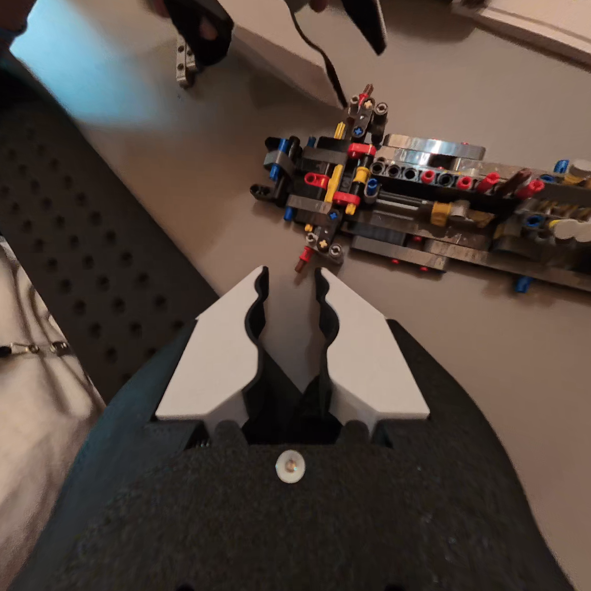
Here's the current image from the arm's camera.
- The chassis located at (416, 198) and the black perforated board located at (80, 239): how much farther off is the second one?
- 3.9 cm
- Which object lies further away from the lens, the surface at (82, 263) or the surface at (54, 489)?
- the surface at (82, 263)
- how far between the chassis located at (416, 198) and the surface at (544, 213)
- 5.5 cm
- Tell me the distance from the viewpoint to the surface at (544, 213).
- 10.9 cm
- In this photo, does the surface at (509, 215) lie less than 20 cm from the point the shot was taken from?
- yes
